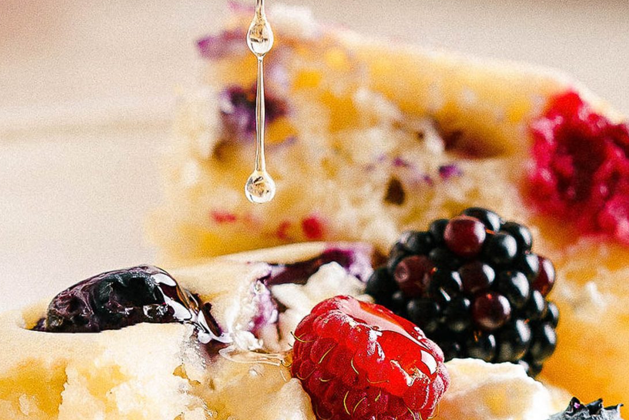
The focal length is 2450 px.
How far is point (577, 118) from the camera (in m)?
0.333
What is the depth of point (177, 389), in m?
0.276
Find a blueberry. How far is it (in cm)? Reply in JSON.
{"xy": [127, 304], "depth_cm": 28.0}
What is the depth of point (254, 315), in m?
0.293
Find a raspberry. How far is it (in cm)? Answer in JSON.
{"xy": [620, 170], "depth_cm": 32.7}
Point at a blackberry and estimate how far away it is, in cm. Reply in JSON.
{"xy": [473, 289], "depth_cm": 30.2}
